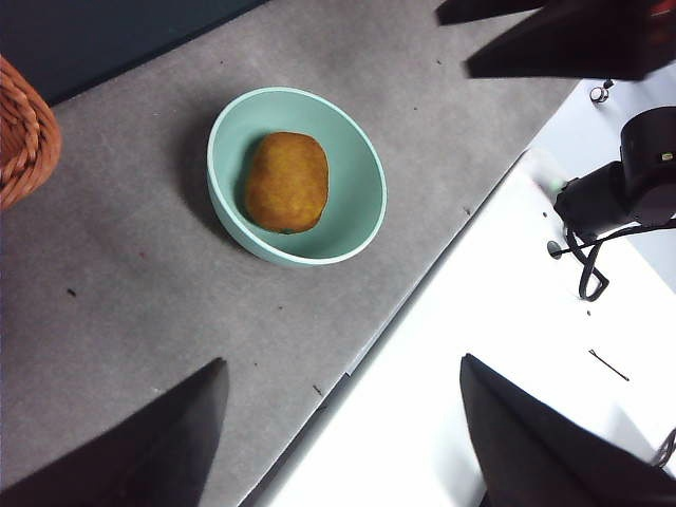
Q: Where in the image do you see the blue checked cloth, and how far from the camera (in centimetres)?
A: I don't see a blue checked cloth.
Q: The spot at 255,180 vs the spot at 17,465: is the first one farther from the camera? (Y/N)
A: Y
